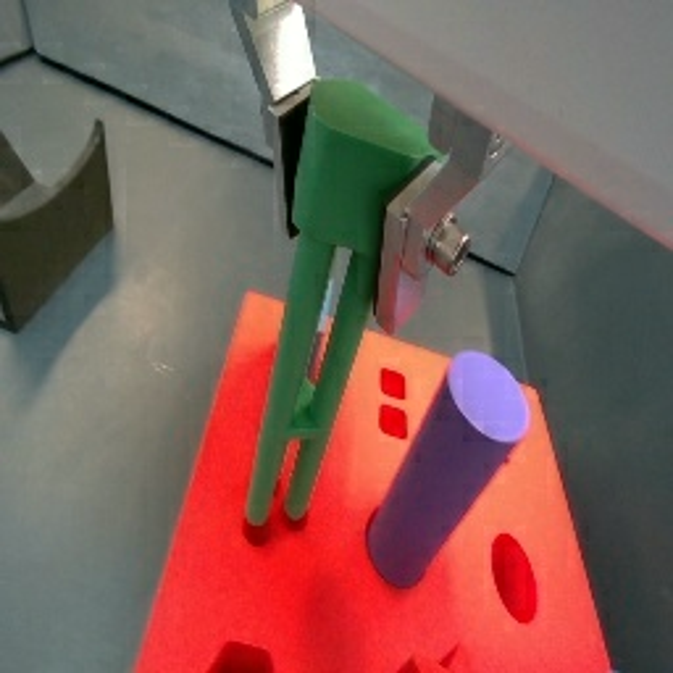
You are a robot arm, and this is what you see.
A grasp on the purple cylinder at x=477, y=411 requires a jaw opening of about 31 mm.
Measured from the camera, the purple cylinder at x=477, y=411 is 146 mm away.
